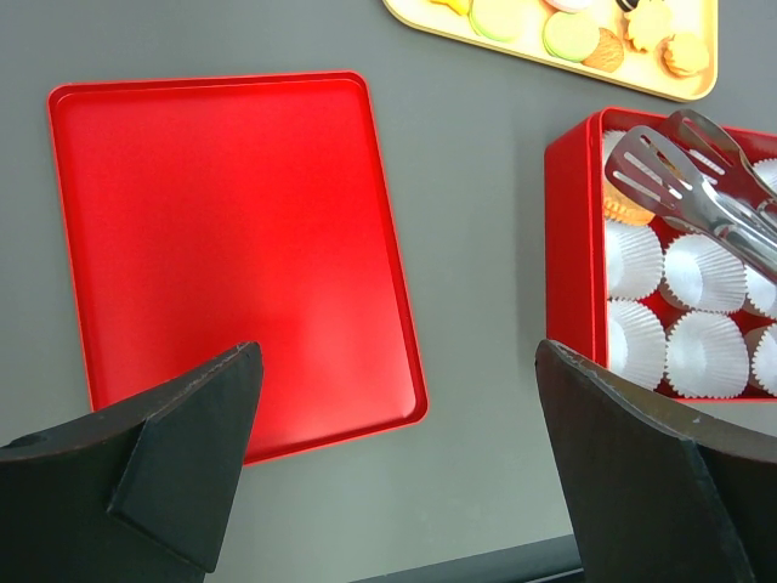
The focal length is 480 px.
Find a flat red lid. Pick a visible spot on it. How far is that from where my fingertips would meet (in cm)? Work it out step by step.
Where the fingertips would meet: pixel (397, 353), depth ≈ 14.9 cm
Flat red lid: pixel (232, 243), depth ≈ 30.6 cm
Forward = object depth - fingertip depth = 30.6 - 14.9 = 15.7 cm
Right of the fingertips ≈ -10.6 cm
Down from the fingertips ≈ -5.1 cm
Distance = √(forward² + right² + down²) = √(15.7² + (-10.6)² + (-5.1)²) = 19.6 cm
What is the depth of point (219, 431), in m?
0.115
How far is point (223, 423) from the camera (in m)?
0.117
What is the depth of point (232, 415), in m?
0.123
